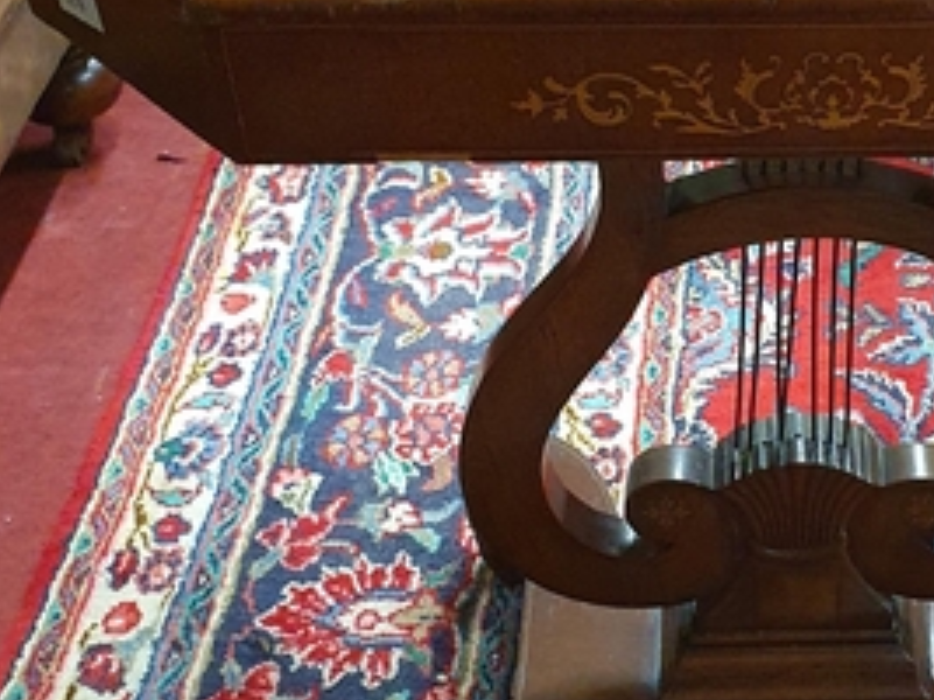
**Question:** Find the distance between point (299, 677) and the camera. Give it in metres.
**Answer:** approximately 1.61 m

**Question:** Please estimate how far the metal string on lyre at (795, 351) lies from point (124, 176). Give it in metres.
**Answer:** approximately 0.55 m

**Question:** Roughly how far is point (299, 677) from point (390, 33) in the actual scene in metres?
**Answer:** approximately 0.58 m

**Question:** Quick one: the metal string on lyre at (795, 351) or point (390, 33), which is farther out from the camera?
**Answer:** the metal string on lyre at (795, 351)

